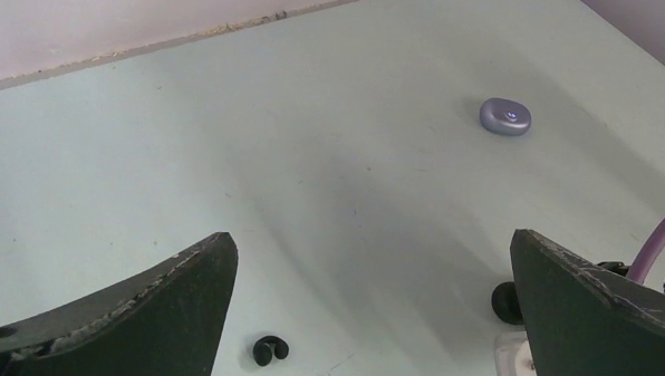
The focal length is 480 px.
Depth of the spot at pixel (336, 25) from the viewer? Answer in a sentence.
I'd say 64.3 cm.
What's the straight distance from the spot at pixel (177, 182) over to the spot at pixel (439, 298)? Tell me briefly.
Approximately 26.3 cm.
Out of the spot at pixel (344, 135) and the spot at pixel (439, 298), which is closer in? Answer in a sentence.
It's the spot at pixel (439, 298).
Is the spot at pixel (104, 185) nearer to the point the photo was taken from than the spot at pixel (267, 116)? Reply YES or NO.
YES
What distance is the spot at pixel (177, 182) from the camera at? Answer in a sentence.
It's about 46.0 cm away.
